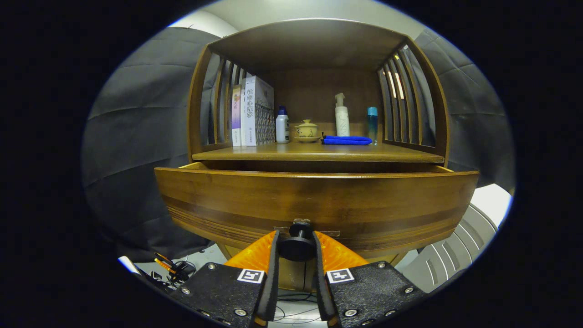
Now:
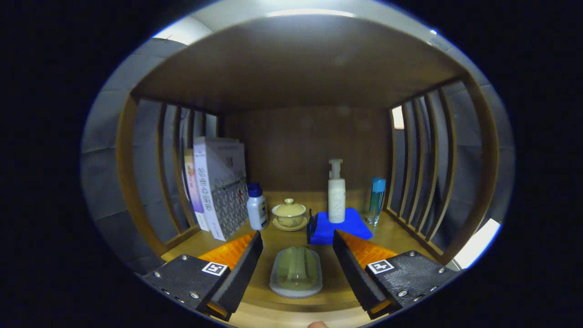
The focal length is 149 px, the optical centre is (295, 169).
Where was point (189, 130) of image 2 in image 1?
[237, 76]
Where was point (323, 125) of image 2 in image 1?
[330, 78]
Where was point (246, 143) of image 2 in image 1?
[274, 88]
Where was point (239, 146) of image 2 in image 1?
[271, 88]
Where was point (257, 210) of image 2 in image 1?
[283, 123]
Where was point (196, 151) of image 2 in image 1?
[248, 81]
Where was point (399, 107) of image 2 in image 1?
[381, 68]
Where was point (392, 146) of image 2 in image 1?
[382, 92]
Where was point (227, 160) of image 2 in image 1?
[264, 92]
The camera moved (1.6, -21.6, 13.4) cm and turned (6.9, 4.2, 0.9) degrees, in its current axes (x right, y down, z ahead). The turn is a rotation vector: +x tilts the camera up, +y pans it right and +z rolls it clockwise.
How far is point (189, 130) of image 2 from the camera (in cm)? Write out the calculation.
In image 1: (237, 76)
Lens distortion: too large to triangulate
Estimated depth: about 28.6 cm
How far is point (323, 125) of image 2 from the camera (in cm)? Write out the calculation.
In image 1: (330, 78)
Lens distortion: too large to triangulate
Estimated depth: about 41.1 cm
